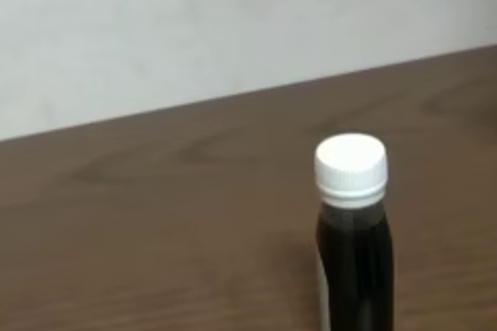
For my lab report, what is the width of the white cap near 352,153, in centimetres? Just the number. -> 3
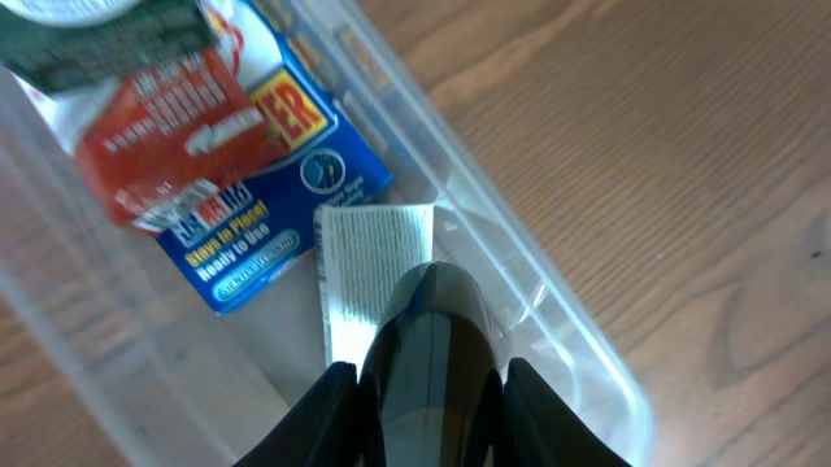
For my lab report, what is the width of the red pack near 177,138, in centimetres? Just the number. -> 7
